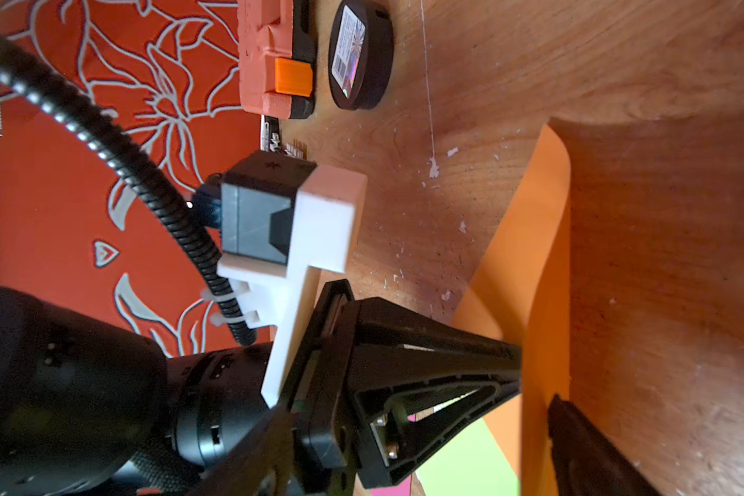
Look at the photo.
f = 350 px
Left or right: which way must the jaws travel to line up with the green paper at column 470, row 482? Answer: right
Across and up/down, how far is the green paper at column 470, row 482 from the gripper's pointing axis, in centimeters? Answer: right by 2.9 cm, down by 13.3 cm
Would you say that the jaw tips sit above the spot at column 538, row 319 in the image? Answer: no
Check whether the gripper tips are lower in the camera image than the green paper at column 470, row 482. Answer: no
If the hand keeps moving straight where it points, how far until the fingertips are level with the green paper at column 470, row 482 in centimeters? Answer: about 6.0 cm
